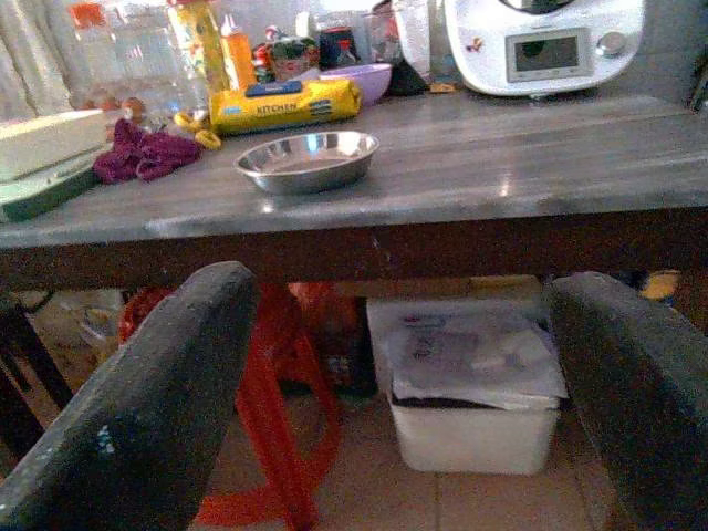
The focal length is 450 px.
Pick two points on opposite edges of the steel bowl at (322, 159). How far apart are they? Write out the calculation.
Real size ≈ 13.2 cm
Opposite edges: (243, 175), (375, 150)
Size in the image = √((375 - 243)² + (175 - 150)²) = 134 px
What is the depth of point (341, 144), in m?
0.511
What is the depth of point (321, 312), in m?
1.070
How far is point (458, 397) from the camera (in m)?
0.804
